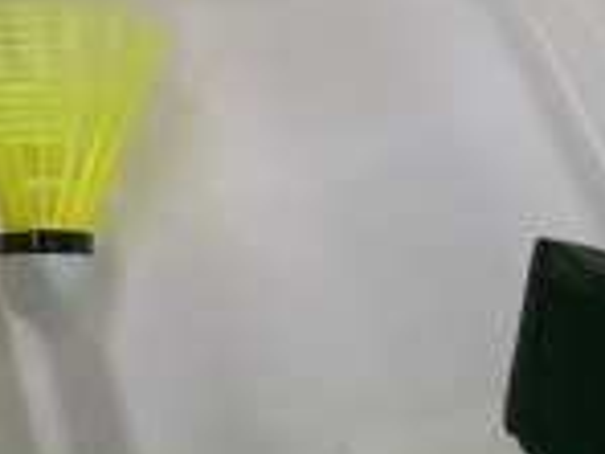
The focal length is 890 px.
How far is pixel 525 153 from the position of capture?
0.959ft

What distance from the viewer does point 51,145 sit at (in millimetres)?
222

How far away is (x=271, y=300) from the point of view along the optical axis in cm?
26.1

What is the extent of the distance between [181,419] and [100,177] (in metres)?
0.070

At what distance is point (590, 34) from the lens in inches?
11.98

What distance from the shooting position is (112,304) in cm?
25.0

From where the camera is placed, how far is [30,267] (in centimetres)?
22.2

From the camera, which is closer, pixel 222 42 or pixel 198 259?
pixel 198 259

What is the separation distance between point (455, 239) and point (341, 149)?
0.042 metres

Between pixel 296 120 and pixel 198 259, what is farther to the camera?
pixel 296 120

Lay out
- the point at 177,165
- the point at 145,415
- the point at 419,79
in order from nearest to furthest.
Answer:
the point at 145,415, the point at 177,165, the point at 419,79

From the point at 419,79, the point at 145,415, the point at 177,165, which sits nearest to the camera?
the point at 145,415

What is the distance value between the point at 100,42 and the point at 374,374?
118 mm

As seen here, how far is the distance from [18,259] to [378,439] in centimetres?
10.9

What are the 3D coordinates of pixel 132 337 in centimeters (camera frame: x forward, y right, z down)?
(24.8, -4.8, 3.1)

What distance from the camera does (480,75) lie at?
0.983 feet

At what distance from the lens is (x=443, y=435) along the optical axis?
0.257 meters

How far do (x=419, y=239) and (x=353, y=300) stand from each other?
2.8 cm

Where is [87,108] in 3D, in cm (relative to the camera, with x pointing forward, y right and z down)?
(22.5, -5.5, -3.1)

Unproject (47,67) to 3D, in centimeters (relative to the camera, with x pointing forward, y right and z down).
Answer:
(21.7, -6.4, -4.1)

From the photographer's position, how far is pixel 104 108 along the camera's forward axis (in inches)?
8.98

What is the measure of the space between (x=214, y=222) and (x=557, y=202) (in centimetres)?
10.2

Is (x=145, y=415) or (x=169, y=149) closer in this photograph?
(x=145, y=415)
